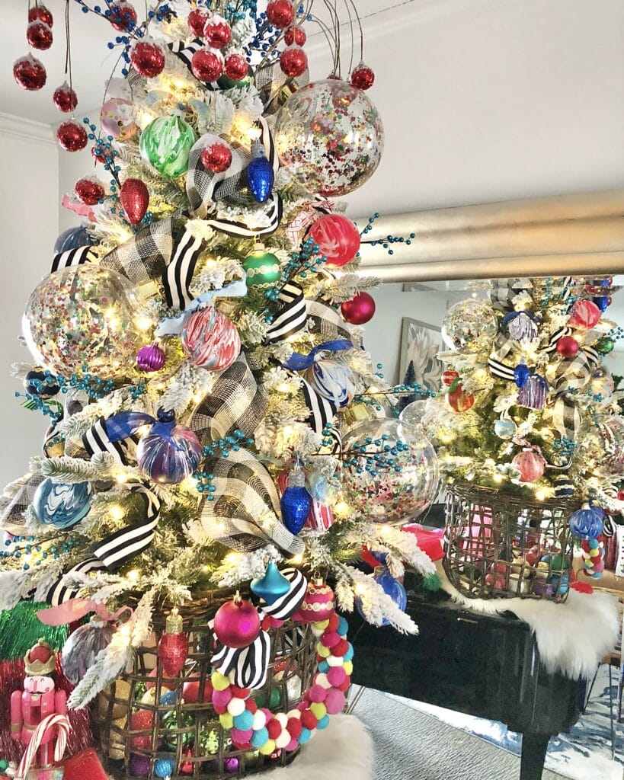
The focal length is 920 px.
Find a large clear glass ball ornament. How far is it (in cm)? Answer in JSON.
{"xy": [86, 321], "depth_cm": 124.1}
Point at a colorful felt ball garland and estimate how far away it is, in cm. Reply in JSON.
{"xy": [305, 712], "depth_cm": 138.1}
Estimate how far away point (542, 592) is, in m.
1.948
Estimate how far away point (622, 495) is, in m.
1.886
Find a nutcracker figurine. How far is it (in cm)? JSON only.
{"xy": [37, 701], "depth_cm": 125.9}
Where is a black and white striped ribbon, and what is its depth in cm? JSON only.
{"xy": [182, 269], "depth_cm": 129.1}
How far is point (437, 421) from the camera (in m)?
2.066
